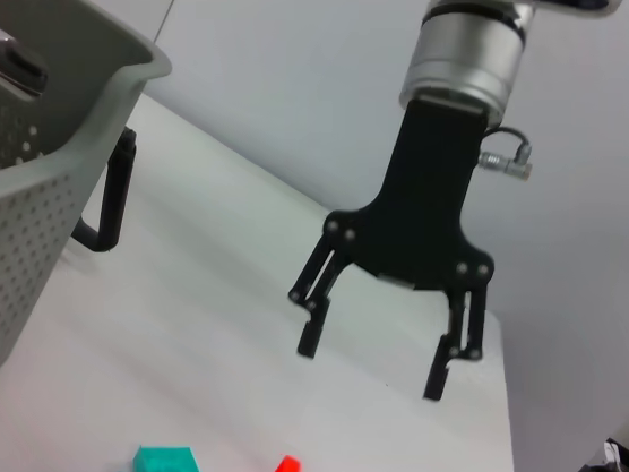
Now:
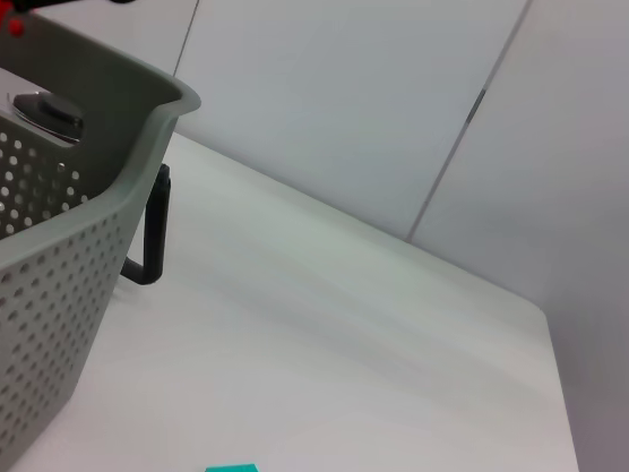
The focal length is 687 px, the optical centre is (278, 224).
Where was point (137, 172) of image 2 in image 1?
[95, 134]
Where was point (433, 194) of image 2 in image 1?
hidden
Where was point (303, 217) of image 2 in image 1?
[271, 201]
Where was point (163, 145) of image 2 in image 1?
[127, 109]
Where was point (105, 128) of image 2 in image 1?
[70, 84]
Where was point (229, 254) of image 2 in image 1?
[190, 229]
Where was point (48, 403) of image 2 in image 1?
out of view
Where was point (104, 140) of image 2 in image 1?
[67, 97]
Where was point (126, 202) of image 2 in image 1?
[79, 164]
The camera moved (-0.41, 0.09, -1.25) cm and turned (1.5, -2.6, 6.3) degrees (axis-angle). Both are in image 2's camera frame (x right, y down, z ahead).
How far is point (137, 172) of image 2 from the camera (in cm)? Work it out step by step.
Match in image 1: (95, 134)
Lens distortion: small
With the camera's turn undone = (95, 134) rotated by (-1.5, 2.6, -6.3) degrees = (121, 172)
Shift in x = 121 - 137 = -16 px
Pixels from centre = 121 - 278 = -157 px
Depth = (focal length * move right - pixels from centre * move ahead) / shift = (687 * (-0.41) - (-157) * (-1.25)) / (-16) = (-281.67 - 196.25) / (-16) = -477.92 / (-16) = 29.9 cm
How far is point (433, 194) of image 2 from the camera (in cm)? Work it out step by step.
Match in image 1: hidden, so can't triangulate
Estimated depth: about 90.0 cm
